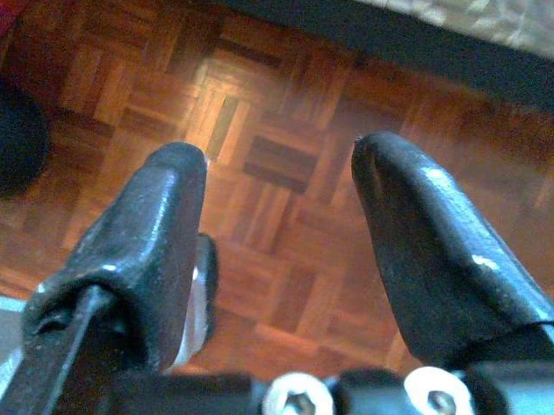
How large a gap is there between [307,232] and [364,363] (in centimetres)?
28.5

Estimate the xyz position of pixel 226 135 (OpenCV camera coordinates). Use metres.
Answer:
(-0.097, -0.137, 0.662)

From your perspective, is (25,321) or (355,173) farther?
(355,173)

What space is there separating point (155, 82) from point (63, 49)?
192 mm

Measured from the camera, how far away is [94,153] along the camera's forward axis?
66.7cm

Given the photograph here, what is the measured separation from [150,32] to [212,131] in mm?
222

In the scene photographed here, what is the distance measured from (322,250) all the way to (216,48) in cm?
43.6

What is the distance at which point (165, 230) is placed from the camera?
0.198ft

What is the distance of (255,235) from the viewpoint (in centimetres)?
67.4

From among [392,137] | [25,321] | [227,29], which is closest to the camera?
[25,321]

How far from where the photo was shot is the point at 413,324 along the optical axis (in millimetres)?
70

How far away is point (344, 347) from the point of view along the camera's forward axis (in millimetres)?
690

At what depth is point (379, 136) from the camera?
0.087m

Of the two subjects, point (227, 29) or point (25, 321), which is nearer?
point (25, 321)

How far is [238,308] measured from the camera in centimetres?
68.1

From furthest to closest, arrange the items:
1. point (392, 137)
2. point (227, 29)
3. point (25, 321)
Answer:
1. point (227, 29)
2. point (392, 137)
3. point (25, 321)

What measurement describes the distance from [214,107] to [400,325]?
640 millimetres

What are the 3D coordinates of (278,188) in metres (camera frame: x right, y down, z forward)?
(0.004, -0.037, 0.672)

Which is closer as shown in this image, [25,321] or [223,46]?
[25,321]

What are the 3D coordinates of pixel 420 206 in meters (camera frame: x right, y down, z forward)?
(0.027, 0.000, 0.065)

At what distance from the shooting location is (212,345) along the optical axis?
27.04 inches

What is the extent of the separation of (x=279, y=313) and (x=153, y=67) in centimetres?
53.2

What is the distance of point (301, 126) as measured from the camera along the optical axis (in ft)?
2.177
